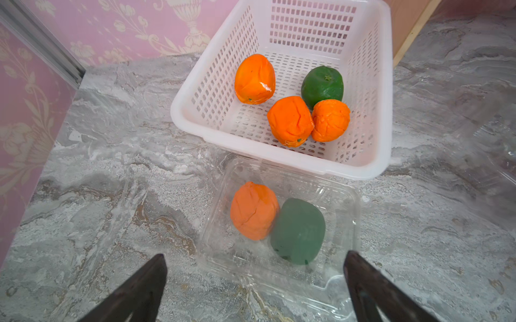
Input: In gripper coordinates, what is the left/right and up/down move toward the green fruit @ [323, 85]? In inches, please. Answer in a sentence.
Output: Aligning the claw with the green fruit @ [323, 85] in the gripper's frame takes 4.4in right and 2.1in up.
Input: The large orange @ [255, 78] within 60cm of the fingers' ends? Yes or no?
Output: yes
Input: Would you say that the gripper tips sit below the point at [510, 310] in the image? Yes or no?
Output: No.
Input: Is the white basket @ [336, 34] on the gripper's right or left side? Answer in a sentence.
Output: Relative to the gripper, the white basket @ [336, 34] is on the right.
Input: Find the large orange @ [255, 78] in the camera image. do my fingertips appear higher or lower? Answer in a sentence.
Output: The fingertips are lower in the camera image.
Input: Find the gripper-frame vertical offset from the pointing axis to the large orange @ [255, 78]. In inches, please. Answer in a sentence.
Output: In the end effector's frame, the vertical correction needed to align with the large orange @ [255, 78] is 2.5in up.
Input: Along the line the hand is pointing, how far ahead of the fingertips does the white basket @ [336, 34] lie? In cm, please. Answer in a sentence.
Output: The along-axis distance from the fingertips to the white basket @ [336, 34] works out to 38.4cm.
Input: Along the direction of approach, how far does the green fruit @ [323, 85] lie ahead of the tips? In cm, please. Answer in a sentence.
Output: The approach depth from the fingertips to the green fruit @ [323, 85] is about 25.5cm.
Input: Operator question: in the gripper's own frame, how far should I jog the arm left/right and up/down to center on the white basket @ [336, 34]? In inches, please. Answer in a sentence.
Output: Aligning the claw with the white basket @ [336, 34] in the tool frame takes 6.6in right and 5.3in up.
